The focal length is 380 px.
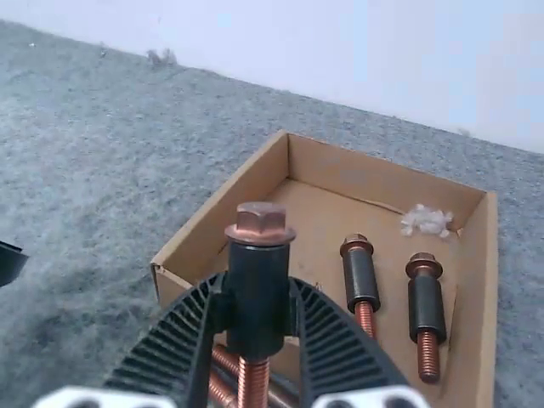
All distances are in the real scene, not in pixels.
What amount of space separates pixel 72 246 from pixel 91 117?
0.178 meters

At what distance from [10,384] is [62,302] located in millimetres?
47

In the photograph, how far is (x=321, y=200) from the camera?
0.294 m

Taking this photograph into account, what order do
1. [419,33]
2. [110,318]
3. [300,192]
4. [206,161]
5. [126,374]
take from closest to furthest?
[126,374], [110,318], [300,192], [206,161], [419,33]

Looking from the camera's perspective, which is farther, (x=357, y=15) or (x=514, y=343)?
(x=357, y=15)

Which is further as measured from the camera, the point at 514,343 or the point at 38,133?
the point at 38,133

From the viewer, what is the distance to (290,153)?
29.9cm

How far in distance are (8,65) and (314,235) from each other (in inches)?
17.86

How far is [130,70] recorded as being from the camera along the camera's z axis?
0.469 m

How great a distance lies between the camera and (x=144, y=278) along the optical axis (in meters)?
0.231

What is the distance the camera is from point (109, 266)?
0.778 ft

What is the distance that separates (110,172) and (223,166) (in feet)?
0.298

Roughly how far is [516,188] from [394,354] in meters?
0.207

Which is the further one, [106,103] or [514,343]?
[106,103]

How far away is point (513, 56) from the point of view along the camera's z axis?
340 mm

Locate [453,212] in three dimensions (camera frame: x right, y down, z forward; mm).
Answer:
(119, 5, 264)

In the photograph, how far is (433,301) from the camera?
8.25 inches

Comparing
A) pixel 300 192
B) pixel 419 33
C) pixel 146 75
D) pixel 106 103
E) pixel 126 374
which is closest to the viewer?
pixel 126 374

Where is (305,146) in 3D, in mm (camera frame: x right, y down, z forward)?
(19, -44, 291)

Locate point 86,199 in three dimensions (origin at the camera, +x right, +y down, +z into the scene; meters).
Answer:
(-0.143, -0.004, 0.284)

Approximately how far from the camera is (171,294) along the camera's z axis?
0.616 feet

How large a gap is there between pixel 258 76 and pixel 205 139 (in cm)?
14.5

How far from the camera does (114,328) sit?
205 millimetres
